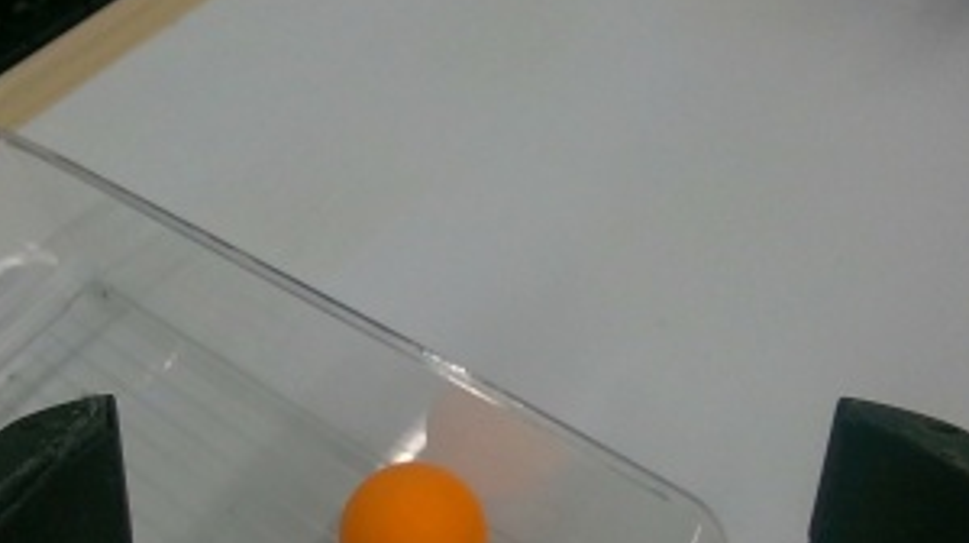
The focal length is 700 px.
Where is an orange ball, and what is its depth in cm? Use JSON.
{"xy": [415, 528], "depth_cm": 18.1}
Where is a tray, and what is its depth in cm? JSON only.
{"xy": [11, 292], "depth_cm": 30.3}
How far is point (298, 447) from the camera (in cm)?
24.3
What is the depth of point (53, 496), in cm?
7.1
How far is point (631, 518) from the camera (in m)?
0.152
